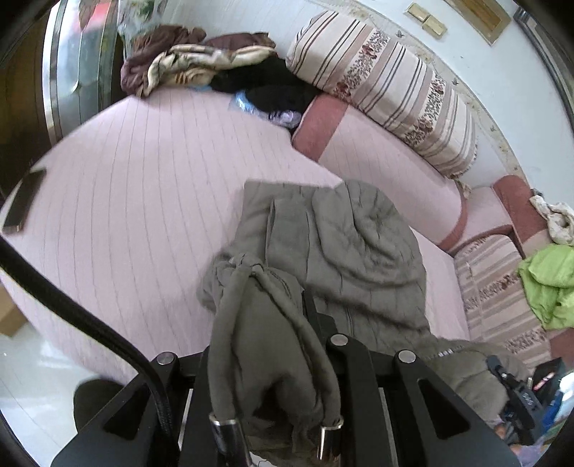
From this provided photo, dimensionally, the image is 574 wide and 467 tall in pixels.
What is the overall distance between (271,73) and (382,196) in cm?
56.2

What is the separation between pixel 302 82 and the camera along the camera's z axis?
0.630 m

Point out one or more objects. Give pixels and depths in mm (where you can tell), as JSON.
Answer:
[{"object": "pink bed", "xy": [144, 187], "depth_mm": 357}, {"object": "green garment", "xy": [549, 284]}, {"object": "dark phone", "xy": [23, 201]}, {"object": "grey-green padded jacket", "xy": [334, 248], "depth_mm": 348}]

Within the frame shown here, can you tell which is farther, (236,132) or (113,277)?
(236,132)

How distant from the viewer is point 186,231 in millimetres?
355

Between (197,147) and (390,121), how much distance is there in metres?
0.612

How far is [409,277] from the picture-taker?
0.413 meters

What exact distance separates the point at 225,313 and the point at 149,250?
304 millimetres

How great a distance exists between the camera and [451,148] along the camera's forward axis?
1.901 ft

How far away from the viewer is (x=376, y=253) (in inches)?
15.19

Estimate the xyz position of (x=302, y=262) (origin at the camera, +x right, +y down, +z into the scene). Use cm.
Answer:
(2.5, 3.2, 32.7)

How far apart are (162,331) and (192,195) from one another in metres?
0.257

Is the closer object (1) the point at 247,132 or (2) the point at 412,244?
(2) the point at 412,244

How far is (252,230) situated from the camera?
32.7cm

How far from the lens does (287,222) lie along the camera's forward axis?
340 millimetres

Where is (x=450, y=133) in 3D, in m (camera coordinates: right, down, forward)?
(0.597, -0.387, 0.558)

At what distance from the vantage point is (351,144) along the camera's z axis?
2.089 ft

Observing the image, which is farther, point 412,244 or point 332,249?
point 412,244
